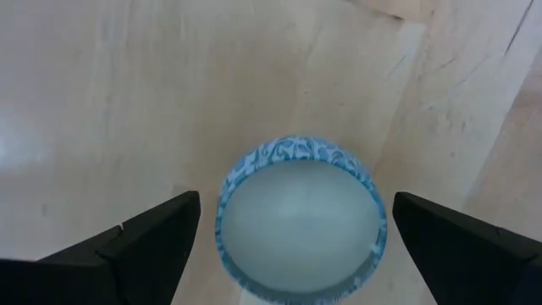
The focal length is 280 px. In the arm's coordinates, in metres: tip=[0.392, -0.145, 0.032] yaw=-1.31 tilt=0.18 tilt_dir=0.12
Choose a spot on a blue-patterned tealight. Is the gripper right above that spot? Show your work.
Blue-patterned tealight: pixel (298, 218)
Going straight down, the gripper lands at: (298, 202)
Offset right in the picture ≈ -0.002 m
Offset up in the picture ≈ 0.000 m
Picture right, in the arm's axes = (cos(yaw), sin(yaw)) = (cos(-1.31), sin(-1.31)) = (0.258, -0.966)
Picture up, in the arm's axes = (-sin(yaw), cos(yaw)) = (0.966, 0.258)
Move = offset right · picture right + offset up · picture up = -0.002 · (0.258, -0.966) + 0.000 · (0.966, 0.258) = (-0.001, 0.002) m
New position = tip + move = (0.392, -0.145) + (-0.001, 0.002) = (0.391, -0.143) m
Length of the move = √((-0.001)² + 0.002²) = 0.002 m
Lined up (within 0.02 m)? 0.002 < 0.02, so yes
